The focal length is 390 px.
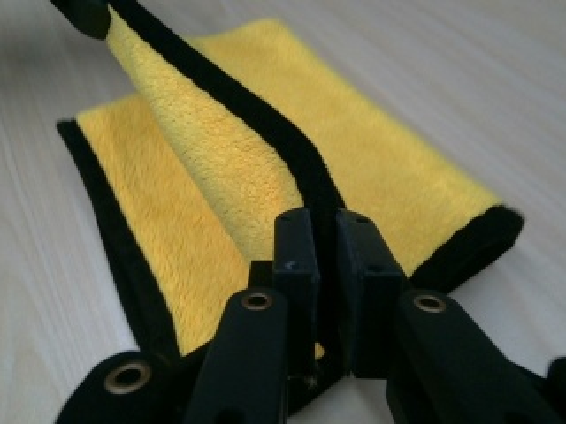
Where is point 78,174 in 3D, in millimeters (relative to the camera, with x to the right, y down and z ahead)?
(-116, -22, 217)

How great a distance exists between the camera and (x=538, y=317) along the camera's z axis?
152mm

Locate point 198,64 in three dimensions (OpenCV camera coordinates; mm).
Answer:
(-30, -52, 135)

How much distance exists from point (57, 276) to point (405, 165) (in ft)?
0.580

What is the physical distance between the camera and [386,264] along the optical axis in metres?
0.077

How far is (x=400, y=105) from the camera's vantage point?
0.731ft

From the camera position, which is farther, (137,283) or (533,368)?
(137,283)

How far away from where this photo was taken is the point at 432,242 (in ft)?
0.539

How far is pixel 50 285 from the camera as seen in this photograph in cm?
17.9

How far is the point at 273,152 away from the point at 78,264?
0.414ft

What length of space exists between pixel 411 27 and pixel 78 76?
0.233m

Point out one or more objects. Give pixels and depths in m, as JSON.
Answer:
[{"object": "cloth", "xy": [402, 177], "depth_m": 0.187}]

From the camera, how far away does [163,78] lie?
140 millimetres

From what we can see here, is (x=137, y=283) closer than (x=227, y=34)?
Yes

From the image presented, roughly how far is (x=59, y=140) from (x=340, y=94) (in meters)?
0.172

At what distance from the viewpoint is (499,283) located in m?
0.160

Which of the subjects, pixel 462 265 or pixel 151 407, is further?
pixel 462 265

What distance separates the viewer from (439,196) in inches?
6.98
